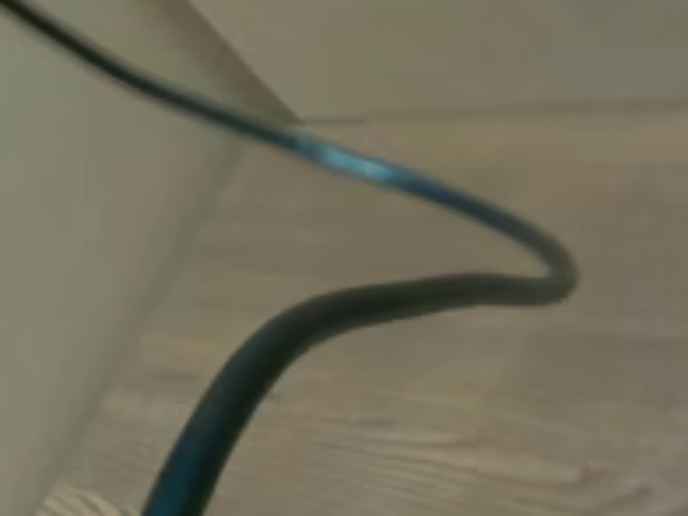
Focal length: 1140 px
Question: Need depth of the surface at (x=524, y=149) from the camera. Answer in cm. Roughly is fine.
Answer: Approx. 85 cm.

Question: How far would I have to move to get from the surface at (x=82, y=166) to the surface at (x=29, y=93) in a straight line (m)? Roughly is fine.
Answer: Approx. 0.08 m.

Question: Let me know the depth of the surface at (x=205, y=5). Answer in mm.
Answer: Approx. 941 mm.

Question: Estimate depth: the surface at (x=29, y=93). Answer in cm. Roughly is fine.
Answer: Approx. 96 cm.

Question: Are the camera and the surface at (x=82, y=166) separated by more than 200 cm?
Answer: No.

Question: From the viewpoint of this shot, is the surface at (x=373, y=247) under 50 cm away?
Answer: No.

